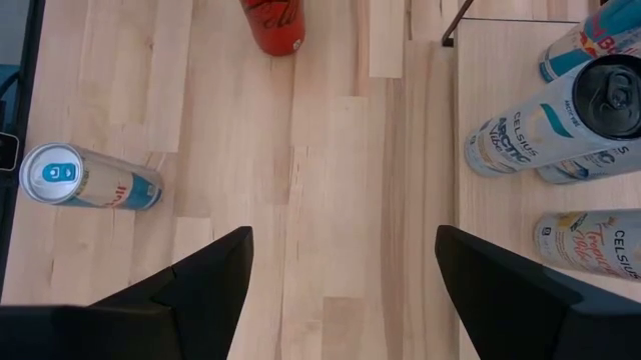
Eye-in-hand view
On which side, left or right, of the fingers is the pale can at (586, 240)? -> right
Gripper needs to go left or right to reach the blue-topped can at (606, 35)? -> right
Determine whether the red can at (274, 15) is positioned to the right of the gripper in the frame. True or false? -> false
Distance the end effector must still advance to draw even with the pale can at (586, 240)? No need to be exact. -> about 14 cm
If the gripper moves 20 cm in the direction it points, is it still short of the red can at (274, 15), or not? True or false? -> true
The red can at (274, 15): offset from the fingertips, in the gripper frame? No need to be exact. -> left 6 cm, up 10 cm and forward 27 cm
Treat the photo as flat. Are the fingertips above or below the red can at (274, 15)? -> below
